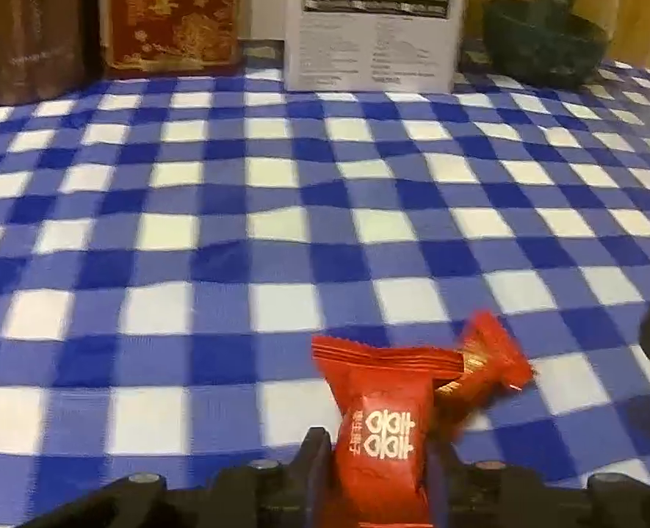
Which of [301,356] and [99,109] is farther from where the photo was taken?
[99,109]

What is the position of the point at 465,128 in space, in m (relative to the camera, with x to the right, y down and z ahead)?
(0.099, -0.099, 0.379)

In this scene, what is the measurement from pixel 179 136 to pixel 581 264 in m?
0.255

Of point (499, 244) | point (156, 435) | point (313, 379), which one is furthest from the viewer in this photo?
point (499, 244)

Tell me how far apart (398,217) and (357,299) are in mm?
70

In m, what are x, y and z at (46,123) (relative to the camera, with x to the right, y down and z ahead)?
(-0.203, -0.105, 0.354)

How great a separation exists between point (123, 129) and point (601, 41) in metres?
0.420

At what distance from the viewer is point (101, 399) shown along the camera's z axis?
0.611 feet

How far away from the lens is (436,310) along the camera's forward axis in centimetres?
23.7

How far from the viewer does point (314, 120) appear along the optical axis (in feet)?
1.225

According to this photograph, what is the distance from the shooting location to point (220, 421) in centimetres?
18.5

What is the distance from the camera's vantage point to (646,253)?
11.05 inches

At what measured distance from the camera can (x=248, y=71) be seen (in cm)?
43.9

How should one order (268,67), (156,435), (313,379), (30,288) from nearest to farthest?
(156,435) < (313,379) < (30,288) < (268,67)

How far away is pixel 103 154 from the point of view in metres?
0.321

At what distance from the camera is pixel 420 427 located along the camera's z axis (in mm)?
141

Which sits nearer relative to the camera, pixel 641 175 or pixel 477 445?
pixel 477 445

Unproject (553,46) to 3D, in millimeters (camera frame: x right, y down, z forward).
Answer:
(201, -201, 439)

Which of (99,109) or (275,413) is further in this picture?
(99,109)

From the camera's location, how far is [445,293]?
0.805ft

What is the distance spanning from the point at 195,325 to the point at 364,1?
0.281 meters

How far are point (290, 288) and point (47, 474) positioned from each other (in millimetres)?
129

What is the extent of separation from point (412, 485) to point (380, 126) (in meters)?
0.284
